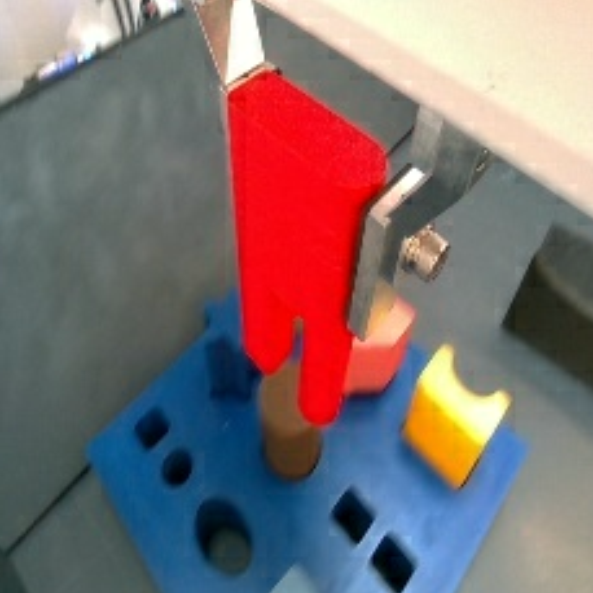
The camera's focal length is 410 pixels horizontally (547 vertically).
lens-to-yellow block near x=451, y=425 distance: 25.2 cm
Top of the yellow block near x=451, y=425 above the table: 10.1 cm
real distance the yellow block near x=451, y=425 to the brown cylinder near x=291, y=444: 10.1 cm
